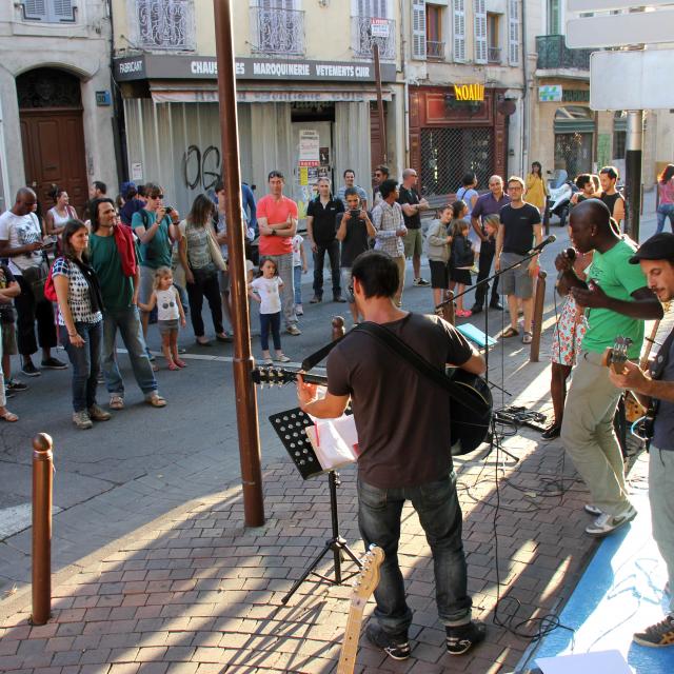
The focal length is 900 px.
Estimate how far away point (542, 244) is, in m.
6.668
